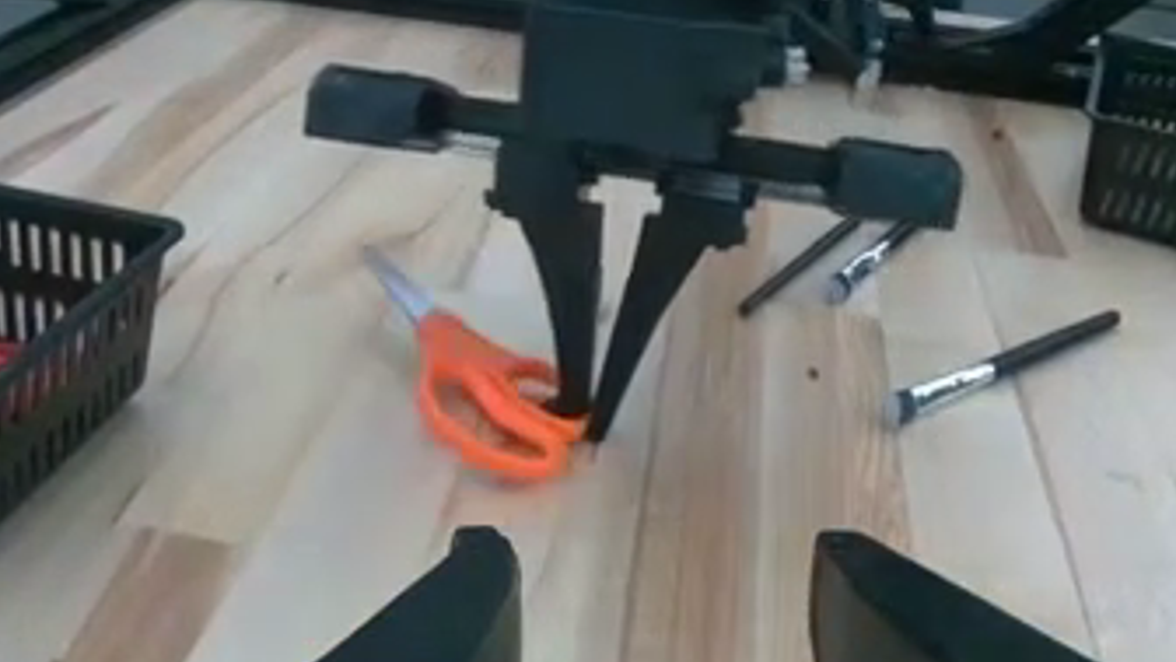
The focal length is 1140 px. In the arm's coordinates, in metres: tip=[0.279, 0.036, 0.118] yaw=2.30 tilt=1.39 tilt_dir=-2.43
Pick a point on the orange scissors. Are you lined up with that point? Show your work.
Orange scissors: pixel (477, 373)
Where the gripper would land if it went straight down: below the picture
Offset right in the picture ≈ -0.035 m
Offset up in the picture ≈ 0.225 m
Picture right, in the arm's axes = (cos(yaw), sin(yaw)) = (cos(2.30), sin(2.30)) = (-0.666, 0.746)
Picture up, in the arm's axes = (-sin(yaw), cos(yaw)) = (-0.746, -0.666)
Move = offset right × picture right + offset up × picture up = -0.035 × (-0.666, 0.746) + 0.225 × (-0.746, -0.666) = (-0.145, -0.176) m
New position = tip + move = (0.279, 0.036) + (-0.145, -0.176) = (0.134, -0.140) m
Length of the move = √((-0.145)² + (-0.176)²) = 0.228 m
Lined up (within 0.02 m)? 0.228 ≥ 0.02, so no
